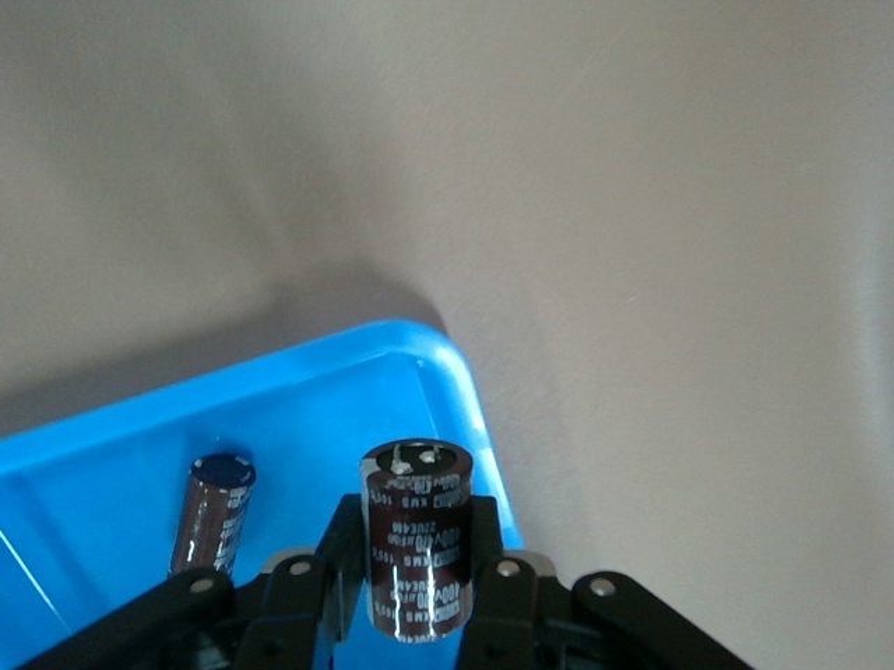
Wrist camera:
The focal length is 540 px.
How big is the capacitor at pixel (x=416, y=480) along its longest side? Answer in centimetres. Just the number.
5.1
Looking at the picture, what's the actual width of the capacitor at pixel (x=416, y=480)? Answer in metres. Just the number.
0.026
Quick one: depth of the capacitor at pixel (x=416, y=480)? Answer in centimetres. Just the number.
12.8
